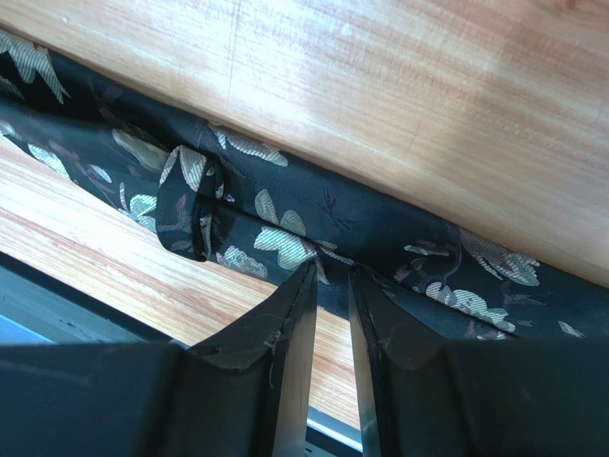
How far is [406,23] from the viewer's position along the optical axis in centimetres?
8.7

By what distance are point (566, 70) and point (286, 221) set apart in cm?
9.1

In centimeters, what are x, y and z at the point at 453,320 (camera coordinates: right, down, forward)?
(5.0, 3.1, 13.4)

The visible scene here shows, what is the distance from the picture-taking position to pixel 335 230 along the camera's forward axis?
0.438ft

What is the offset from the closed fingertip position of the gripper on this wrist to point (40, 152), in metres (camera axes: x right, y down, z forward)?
(-0.113, -0.046, 0.017)

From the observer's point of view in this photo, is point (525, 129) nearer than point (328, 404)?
Yes

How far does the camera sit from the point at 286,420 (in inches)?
3.18

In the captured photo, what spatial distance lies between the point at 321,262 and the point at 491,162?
6.7 centimetres

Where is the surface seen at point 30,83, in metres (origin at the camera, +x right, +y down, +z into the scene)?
(-0.096, -0.051, 0.150)

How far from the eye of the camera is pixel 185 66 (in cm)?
12.1

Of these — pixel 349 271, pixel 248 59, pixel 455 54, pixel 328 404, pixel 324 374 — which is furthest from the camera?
pixel 328 404

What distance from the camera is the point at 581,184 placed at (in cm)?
9.2

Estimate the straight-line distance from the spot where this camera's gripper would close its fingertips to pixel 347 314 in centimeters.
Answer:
1.8

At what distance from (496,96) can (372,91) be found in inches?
1.16

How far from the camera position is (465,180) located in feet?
0.347

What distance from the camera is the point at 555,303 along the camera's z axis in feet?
0.372

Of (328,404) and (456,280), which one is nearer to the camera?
(456,280)

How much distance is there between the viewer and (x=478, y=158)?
100 mm

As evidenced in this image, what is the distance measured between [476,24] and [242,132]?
7.4cm

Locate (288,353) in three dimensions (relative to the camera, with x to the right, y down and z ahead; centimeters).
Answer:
(-0.3, 2.5, 8.4)

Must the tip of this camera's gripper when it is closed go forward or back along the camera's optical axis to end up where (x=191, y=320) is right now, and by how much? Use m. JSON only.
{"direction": "forward", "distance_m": 0.103}

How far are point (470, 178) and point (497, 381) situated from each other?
83 mm

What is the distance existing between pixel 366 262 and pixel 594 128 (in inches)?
2.94

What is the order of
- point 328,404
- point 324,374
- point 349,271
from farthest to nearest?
1. point 328,404
2. point 324,374
3. point 349,271

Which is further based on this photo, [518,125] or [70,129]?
[70,129]

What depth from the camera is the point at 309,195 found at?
0.129m

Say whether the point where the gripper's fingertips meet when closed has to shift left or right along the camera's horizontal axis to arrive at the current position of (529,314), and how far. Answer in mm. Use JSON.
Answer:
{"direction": "right", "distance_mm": 58}
